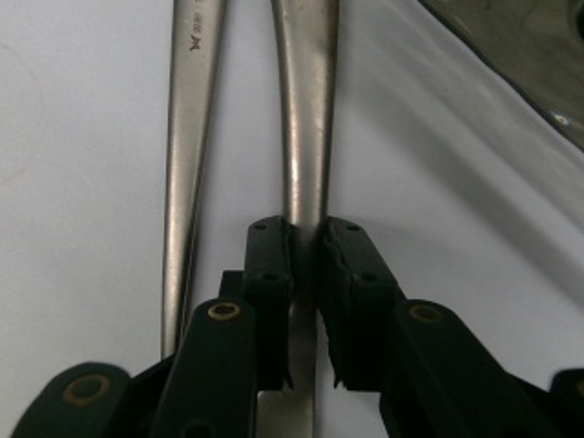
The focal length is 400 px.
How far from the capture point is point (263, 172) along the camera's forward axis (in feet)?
0.333

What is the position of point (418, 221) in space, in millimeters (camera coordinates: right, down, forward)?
(33, 1, 107)

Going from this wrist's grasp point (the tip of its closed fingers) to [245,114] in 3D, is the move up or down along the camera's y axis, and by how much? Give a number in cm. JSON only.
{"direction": "up", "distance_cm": 3.3}

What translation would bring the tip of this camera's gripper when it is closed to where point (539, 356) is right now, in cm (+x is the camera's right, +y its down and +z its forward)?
(6.9, 3.2, 0.3)

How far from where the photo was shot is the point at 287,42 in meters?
0.081

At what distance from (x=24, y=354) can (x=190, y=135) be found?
79 millimetres

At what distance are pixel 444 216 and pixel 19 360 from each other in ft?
0.410

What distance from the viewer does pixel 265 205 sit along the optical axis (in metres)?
0.101

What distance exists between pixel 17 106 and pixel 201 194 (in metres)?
0.052

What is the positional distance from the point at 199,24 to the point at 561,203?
4.04 inches

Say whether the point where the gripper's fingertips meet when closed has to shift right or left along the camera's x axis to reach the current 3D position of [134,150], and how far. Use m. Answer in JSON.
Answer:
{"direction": "left", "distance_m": 0.041}

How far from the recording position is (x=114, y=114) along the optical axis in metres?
0.097

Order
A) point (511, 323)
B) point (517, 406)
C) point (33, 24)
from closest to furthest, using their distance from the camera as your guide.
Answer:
point (517, 406) → point (33, 24) → point (511, 323)

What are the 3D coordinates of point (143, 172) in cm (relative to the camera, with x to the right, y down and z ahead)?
(-3.9, -1.2, 10.0)

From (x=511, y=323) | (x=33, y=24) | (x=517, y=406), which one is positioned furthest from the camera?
(x=511, y=323)

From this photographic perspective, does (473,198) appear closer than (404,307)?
No

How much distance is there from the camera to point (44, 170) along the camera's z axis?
0.324 feet

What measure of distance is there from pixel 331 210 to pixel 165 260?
46mm

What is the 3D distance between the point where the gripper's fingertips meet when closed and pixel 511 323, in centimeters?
6.4

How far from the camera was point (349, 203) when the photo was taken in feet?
0.330

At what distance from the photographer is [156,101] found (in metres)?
0.097

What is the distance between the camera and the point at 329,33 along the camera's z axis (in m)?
0.082

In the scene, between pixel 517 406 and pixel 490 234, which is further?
pixel 490 234

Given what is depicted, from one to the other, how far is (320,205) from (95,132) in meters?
0.060

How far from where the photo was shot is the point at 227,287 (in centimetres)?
7.9

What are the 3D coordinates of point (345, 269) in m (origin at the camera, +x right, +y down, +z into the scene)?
(0.010, 0.009, 0.073)

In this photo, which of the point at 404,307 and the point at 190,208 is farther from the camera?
the point at 190,208
